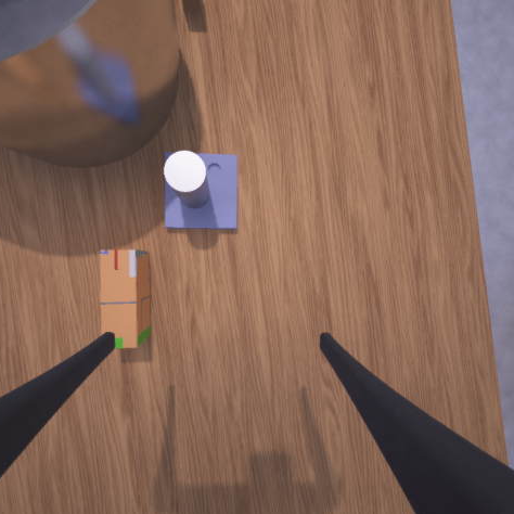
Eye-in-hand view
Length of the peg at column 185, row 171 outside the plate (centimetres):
6.1 cm
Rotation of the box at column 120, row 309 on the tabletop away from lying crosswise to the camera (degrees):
89 degrees
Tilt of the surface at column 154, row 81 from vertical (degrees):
3 degrees
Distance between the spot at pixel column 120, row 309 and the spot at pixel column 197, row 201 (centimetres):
11.2 cm
